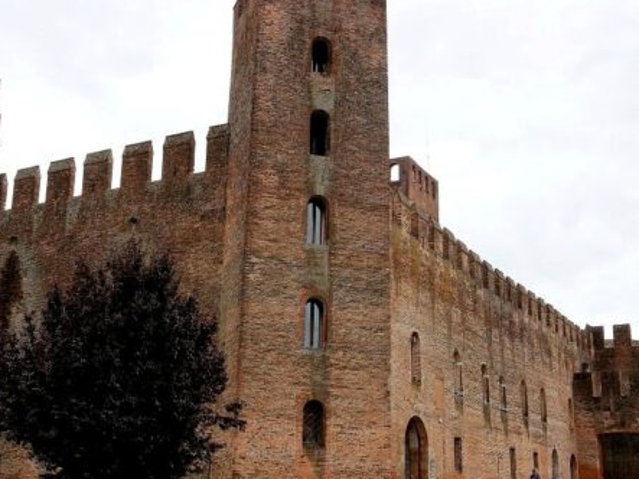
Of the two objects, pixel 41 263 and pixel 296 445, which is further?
pixel 41 263

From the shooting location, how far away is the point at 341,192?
22.3 metres

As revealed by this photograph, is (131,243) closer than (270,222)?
Yes

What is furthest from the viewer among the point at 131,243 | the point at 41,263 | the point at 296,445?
the point at 41,263

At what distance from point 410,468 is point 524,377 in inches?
492

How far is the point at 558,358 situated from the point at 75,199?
2423cm

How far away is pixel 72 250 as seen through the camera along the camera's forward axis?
2583cm

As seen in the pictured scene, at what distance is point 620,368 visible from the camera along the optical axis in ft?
154

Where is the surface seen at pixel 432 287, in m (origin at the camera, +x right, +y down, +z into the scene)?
(3.44, 1.48, 27.79)

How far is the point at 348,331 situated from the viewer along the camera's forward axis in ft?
69.9

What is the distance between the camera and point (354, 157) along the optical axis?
22817mm

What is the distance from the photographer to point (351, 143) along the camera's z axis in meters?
22.9

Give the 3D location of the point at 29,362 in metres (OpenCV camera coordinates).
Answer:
(-4.92, 2.09, 15.15)

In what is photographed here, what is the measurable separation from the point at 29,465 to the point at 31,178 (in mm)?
8787

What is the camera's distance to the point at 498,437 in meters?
31.8

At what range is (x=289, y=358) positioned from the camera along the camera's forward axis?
67.7 ft

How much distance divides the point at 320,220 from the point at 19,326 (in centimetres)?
997

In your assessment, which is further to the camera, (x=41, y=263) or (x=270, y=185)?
(x=41, y=263)

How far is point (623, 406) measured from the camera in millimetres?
42133

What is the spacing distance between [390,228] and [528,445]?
14717 millimetres

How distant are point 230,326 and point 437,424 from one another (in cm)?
833

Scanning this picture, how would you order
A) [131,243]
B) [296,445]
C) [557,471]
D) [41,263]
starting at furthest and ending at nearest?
1. [557,471]
2. [41,263]
3. [296,445]
4. [131,243]

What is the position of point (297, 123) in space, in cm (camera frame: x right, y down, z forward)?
(-54, -290, 2265)
